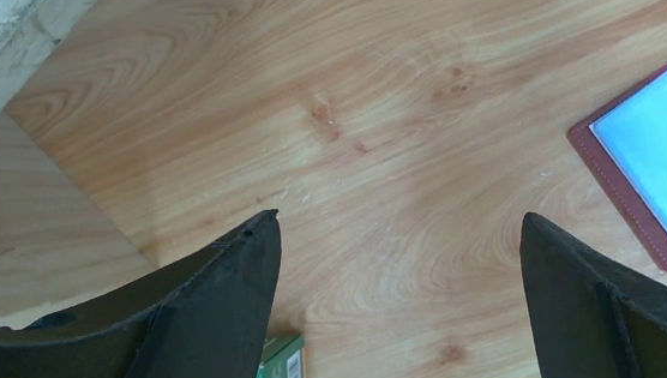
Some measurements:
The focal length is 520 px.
The nearer to the camera, of pixel (175, 340) and pixel (616, 241), is pixel (175, 340).
Measured from the camera, pixel (136, 107) is 37.5 cm away.
Looking through the camera, pixel (619, 61) is about 29.4 cm away.
Of pixel (415, 173) and pixel (91, 59), the one with the larger depth is pixel (91, 59).
